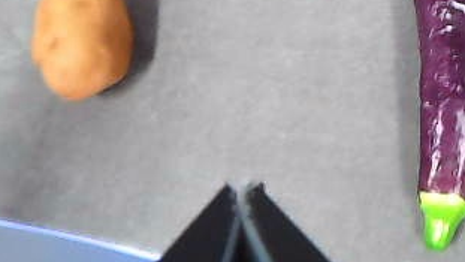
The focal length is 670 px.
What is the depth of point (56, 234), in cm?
45.8
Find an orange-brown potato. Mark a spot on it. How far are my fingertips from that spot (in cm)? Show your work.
Where the fingertips would meet: at (246, 201), depth ≈ 13.4 cm
Orange-brown potato: at (82, 36), depth ≈ 42.5 cm
Forward = object depth - fingertip depth = 42.5 - 13.4 = 29.1 cm
Right of the fingertips ≈ -10.3 cm
Down from the fingertips ≈ -4.8 cm
Distance = sqrt(forward^2 + right^2 + down^2) = sqrt(29.1^2 + (-10.3)^2 + (-4.8)^2) = 31.2 cm
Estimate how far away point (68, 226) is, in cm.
45.1
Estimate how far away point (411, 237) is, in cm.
36.3
